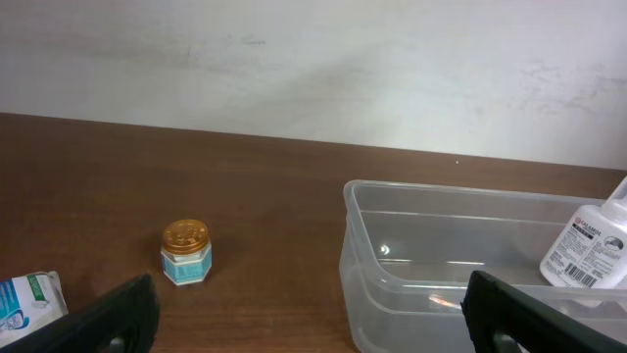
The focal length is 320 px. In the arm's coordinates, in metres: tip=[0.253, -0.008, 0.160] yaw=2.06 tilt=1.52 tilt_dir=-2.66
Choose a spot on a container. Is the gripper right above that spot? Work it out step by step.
Container: at (430, 293)
Where the gripper would land: below the picture
Error right in the picture: about 0.093 m
Error up in the picture: about 0.084 m
Picture right, in the arm's axes = (cos(yaw), sin(yaw)) = (cos(2.06), sin(2.06)) = (-0.470, 0.883)
Picture up, in the arm's axes = (-sin(yaw), cos(yaw)) = (-0.883, -0.470)
Move = error right * picture right + error up * picture up = 0.093 * (-0.470, 0.883) + 0.084 * (-0.883, -0.470) = (-0.118, 0.043) m
Target = tip + move = (0.253, -0.008) + (-0.118, 0.043) = (0.135, 0.035) m
Distance to move = sqrt((-0.118)^2 + 0.043^2) = 0.126 m
Lined up (within 0.02 m)? 0.126 >= 0.02, so no
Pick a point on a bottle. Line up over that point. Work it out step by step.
Bottle: at (591, 244)
Where the gripper would land: below the picture
Error right in the picture: about 0.307 m
Error up in the picture: about 0.188 m
Picture right, in the arm's axes = (cos(yaw), sin(yaw)) = (cos(2.06), sin(2.06)) = (-0.470, 0.883)
Picture up, in the arm's axes = (-sin(yaw), cos(yaw)) = (-0.883, -0.470)
Move = error right * picture right + error up * picture up = 0.307 * (-0.470, 0.883) + 0.188 * (-0.883, -0.470) = (-0.310, 0.183) m
Target = tip + move = (0.253, -0.008) + (-0.310, 0.183) = (-0.057, 0.175) m
Distance to move = sqrt((-0.310)^2 + 0.183^2) = 0.360 m
Lined up to begin with (within 0.02 m)? 0.360 >= 0.02, so no
